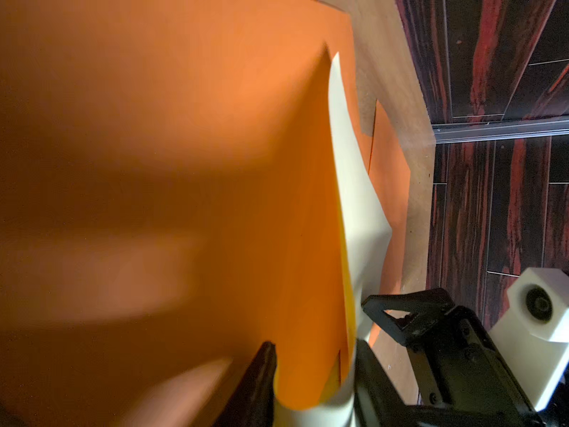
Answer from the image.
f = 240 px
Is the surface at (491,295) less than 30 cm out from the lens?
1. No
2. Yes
1.
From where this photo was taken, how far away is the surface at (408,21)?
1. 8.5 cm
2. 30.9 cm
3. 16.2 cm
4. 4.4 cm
2.
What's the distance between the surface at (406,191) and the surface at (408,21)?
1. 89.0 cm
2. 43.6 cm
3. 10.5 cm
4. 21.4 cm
4.
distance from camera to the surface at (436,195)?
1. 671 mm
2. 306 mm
1.
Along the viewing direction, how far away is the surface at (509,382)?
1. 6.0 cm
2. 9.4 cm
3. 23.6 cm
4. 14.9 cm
4.
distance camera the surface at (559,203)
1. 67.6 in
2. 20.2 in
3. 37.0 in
2.
